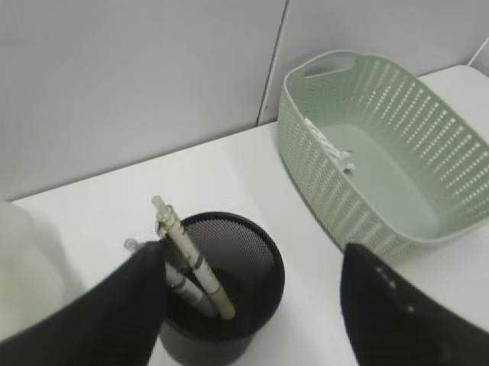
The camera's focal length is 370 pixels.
Operator: Which way should I jog the tool to line it up with the basket at <382, 168>, left or right?
Robot: Right.
Operator: Tell me the sideways offset of the pen holder at <256, 263> relative to the end effector. (in cm)
Robot: Right 0.5cm.
